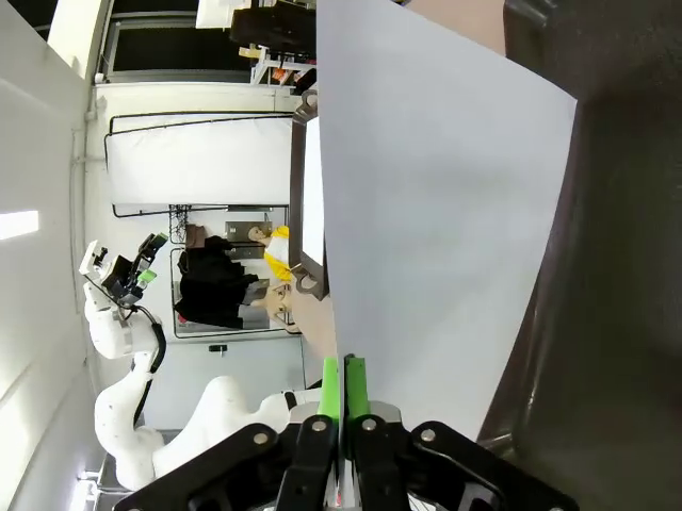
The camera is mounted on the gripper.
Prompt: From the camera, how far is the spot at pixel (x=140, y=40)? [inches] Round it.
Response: 136in, roughly.

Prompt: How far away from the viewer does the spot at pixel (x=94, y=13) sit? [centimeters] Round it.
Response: Somewhere near 288cm.

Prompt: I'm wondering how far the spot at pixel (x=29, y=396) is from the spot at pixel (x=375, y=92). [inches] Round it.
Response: Best guess: 134in.

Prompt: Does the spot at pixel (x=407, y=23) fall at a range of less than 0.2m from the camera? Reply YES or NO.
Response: YES

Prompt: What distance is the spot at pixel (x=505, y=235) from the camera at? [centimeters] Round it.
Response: Around 18cm.

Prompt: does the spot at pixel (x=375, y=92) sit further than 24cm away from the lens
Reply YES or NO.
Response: NO

